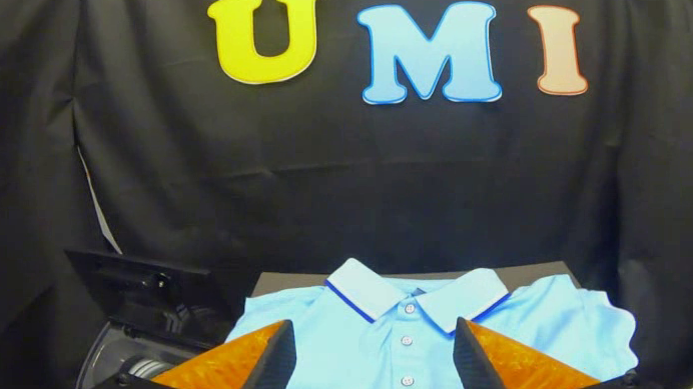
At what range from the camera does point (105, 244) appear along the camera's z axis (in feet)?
2.814

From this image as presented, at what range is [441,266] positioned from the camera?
38.27 inches

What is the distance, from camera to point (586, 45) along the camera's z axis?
2.158 feet

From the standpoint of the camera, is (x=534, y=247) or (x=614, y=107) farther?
(x=534, y=247)

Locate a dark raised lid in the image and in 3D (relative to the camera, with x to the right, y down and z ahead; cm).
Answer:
(140, 287), at (-32.9, 16.3, 42.3)

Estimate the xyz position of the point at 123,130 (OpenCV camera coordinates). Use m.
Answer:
(-0.680, -0.220, 0.808)

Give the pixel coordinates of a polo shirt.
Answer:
(401, 385)

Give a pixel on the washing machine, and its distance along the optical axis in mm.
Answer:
(135, 345), 501 mm

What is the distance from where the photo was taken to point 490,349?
106 mm

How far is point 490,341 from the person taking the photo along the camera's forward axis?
0.369 feet

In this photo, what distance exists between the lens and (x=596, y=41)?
645mm

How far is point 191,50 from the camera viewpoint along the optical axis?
30.87 inches

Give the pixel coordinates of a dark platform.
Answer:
(536, 271)

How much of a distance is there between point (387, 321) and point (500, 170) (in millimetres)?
721

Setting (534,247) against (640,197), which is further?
(534,247)

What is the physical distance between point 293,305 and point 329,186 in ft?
2.042

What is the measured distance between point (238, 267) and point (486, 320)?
89.6 cm

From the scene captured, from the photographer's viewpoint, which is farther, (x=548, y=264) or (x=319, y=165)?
(x=319, y=165)

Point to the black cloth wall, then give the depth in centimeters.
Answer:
[376,165], 87.8 centimeters

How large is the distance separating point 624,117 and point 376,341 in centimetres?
97.9

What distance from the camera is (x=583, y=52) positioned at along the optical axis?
668 mm

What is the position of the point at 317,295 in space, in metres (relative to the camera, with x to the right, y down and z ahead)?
(-0.031, 0.116, 0.316)
